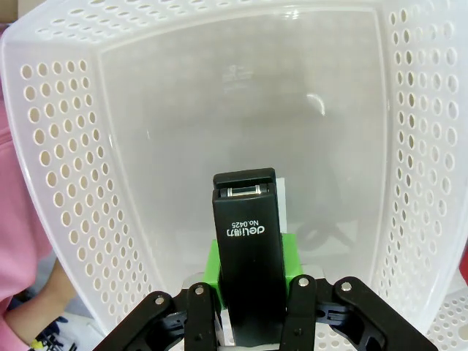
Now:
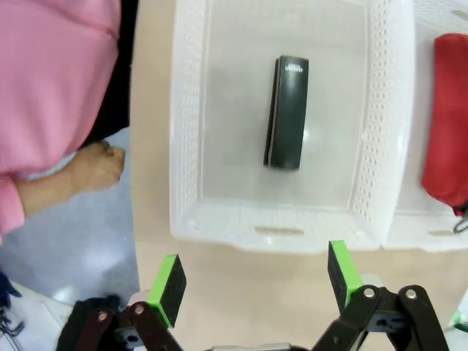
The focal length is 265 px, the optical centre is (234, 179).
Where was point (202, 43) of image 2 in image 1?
[106, 167]
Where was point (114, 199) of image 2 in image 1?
hidden
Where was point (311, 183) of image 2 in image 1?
hidden
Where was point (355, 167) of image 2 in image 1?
[371, 277]
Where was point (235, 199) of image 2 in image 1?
hidden
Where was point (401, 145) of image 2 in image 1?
[433, 303]
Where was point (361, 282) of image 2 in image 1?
on the gripper
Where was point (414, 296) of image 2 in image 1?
on the gripper
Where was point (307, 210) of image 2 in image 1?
hidden
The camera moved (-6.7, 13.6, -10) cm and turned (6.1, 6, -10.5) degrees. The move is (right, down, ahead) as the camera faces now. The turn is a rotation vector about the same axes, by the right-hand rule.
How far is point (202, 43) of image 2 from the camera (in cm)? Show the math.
Match in image 1: (106, 167)
Lens distortion: too large to triangulate
Estimated depth ≈ 25.5 cm
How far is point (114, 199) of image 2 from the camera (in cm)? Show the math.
Match in image 1: hidden, so can't triangulate
Estimated depth ≈ 134.2 cm
